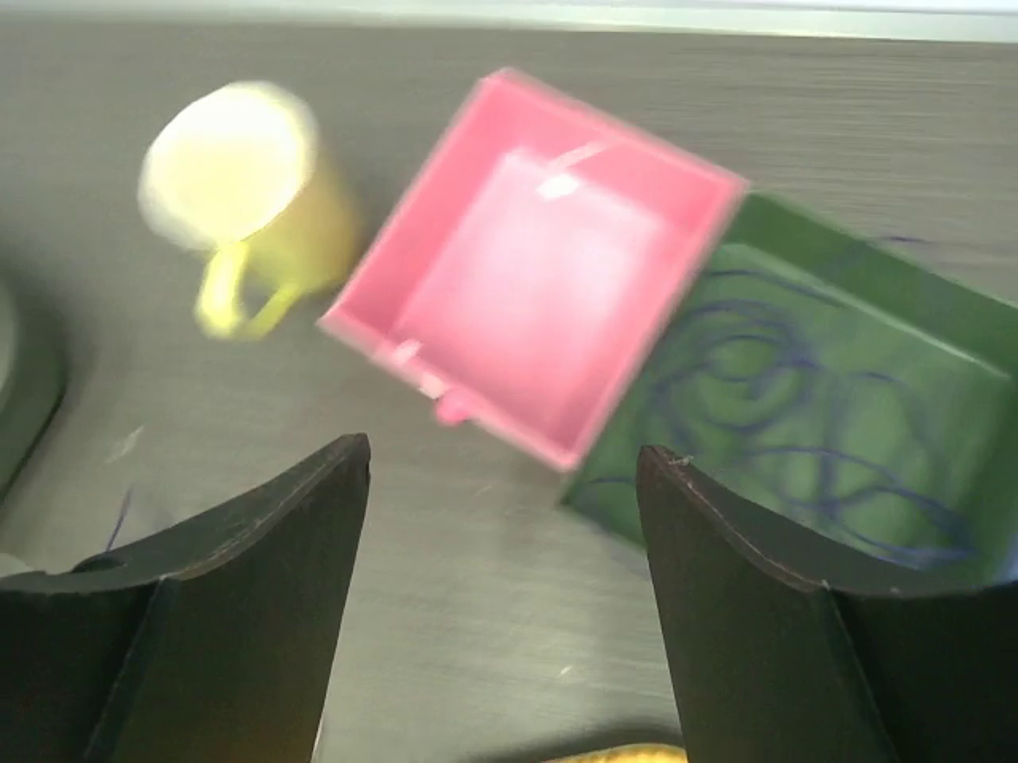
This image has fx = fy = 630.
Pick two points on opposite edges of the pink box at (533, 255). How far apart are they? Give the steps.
Physical span ≈ 18.1 cm
Edges: (437, 412), (617, 121)
Apparent span = √((617 − 437)² + (412 − 121)²) = 342 px
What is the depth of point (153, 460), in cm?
39.3
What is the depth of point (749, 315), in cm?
36.5
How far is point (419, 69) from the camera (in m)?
0.433
